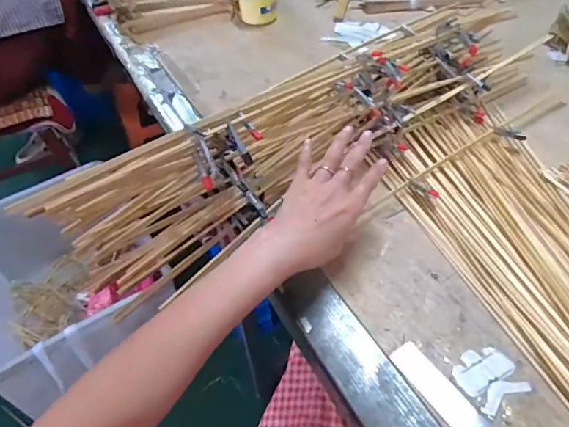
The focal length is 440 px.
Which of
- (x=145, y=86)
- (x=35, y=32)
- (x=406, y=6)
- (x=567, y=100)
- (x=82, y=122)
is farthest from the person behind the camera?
(x=82, y=122)

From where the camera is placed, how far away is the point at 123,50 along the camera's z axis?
0.93 meters

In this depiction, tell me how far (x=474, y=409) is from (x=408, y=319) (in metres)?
0.10

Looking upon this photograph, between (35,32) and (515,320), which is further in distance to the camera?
(35,32)

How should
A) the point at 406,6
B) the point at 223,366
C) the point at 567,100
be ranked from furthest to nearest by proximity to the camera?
1. the point at 223,366
2. the point at 406,6
3. the point at 567,100

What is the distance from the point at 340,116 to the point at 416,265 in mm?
216

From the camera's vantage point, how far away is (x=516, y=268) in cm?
47.1

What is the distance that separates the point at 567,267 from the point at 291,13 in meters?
0.80

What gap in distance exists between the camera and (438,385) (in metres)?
0.40

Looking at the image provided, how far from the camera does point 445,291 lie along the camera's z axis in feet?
1.53

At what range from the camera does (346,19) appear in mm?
968

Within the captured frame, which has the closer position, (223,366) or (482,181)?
(482,181)

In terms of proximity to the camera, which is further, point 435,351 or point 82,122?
point 82,122

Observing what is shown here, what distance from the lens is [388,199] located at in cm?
55.2

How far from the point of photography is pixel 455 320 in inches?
17.41

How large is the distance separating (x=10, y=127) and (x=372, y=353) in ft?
4.00

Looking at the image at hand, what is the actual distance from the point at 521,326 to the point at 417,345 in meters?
0.10

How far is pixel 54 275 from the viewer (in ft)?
4.27

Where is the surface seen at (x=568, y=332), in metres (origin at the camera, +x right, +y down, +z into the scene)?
(0.264, 0.110, 0.416)

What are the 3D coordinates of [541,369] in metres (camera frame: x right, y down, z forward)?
(0.229, 0.138, 0.401)

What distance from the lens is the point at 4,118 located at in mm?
1226

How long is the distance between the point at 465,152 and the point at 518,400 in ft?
1.07

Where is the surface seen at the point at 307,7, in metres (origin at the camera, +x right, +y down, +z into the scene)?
(0.055, -0.479, 1.013)
